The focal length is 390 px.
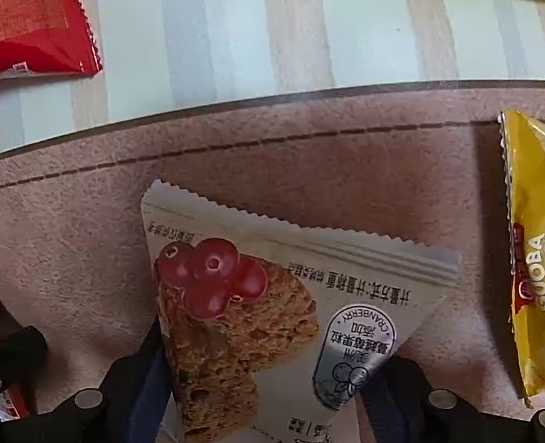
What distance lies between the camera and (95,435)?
0.216 feet

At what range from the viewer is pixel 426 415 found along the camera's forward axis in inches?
2.78

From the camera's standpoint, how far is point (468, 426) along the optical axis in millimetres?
64

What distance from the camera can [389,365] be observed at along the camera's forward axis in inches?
3.48

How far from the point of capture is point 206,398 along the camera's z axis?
97 millimetres
